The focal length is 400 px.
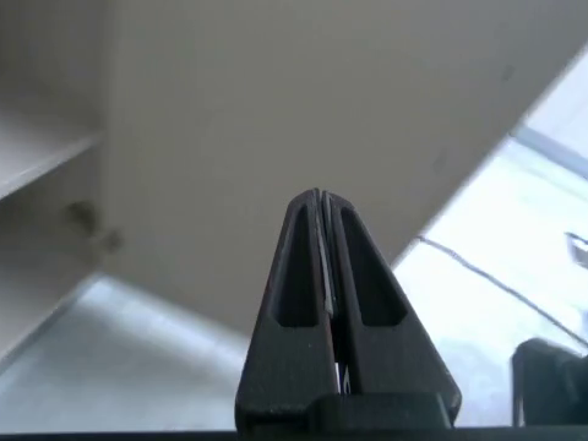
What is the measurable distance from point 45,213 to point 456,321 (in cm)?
91.4

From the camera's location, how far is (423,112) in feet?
1.196

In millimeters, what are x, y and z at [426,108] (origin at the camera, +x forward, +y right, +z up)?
(362, 120, 101)

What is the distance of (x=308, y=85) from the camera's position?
0.375 metres

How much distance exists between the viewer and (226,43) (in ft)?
1.214

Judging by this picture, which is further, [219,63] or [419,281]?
[419,281]

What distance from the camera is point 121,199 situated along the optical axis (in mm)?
533

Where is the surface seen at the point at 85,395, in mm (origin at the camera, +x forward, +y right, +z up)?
(615, -327, -273)

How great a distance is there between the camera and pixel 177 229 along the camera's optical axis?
543 mm

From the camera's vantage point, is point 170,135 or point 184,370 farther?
point 184,370

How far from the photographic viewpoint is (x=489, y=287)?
1.145 metres

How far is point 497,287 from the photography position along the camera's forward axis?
1161mm

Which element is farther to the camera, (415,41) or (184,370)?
(184,370)

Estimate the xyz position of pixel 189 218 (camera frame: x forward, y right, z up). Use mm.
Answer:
(525, -138, 3)

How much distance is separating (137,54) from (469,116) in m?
0.324

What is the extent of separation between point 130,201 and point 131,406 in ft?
1.132

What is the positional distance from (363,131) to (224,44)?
15.3 centimetres

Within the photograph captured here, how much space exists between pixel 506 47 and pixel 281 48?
187mm

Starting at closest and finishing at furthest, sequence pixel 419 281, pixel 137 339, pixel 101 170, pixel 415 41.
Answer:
pixel 415 41 < pixel 101 170 < pixel 137 339 < pixel 419 281

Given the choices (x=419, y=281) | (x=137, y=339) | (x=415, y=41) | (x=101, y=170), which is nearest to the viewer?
(x=415, y=41)

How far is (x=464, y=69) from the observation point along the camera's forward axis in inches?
13.19

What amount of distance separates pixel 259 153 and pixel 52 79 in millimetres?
256

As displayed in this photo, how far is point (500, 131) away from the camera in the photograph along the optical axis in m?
0.359
